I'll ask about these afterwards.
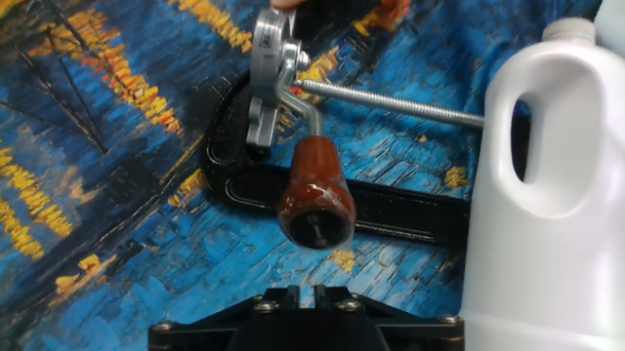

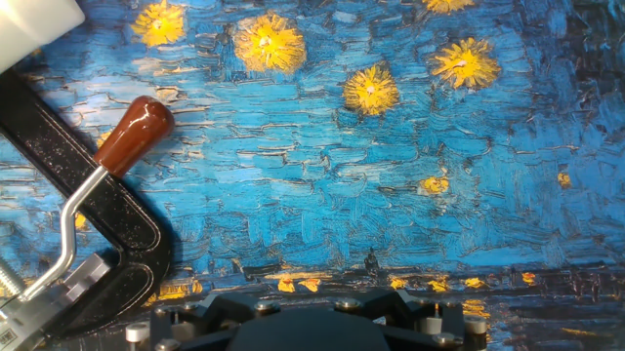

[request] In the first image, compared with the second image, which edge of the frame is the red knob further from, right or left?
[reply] left
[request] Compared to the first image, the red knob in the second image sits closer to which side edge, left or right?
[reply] left
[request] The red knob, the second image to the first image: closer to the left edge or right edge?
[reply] right edge
